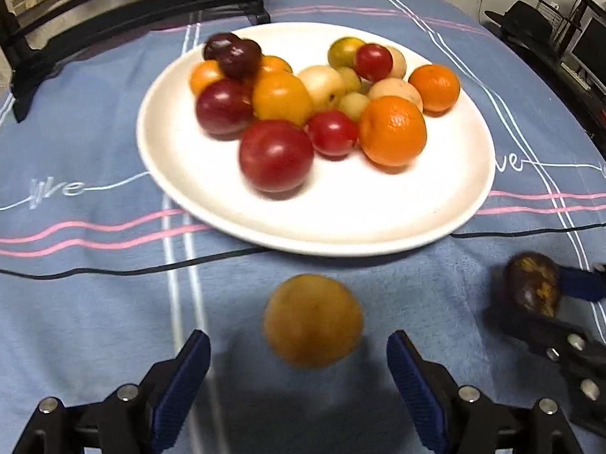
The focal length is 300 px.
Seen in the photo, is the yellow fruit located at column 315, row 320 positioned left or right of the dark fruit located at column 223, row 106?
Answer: Right
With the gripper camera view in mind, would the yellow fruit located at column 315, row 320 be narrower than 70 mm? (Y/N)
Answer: Y
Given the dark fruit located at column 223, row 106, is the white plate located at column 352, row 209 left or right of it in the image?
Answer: Right
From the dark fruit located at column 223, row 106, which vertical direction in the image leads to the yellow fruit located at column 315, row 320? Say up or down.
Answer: Down
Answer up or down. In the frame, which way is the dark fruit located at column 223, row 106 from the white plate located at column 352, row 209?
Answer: Up
